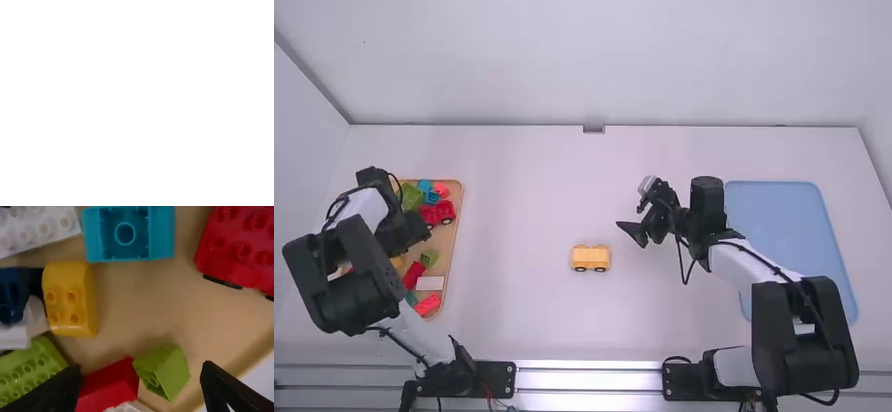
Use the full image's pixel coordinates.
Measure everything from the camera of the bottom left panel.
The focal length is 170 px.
To point right at the yellow curved block @ (70, 298), the image-frame shift for the gripper is up.
In the pointing direction, the distance still to close between the jaws and the yellow curved block @ (70, 298) is 4.3 centimeters.
The arm's lateral step to align the jaws with the yellow curved block @ (70, 298) is 5.1 centimeters to the left.
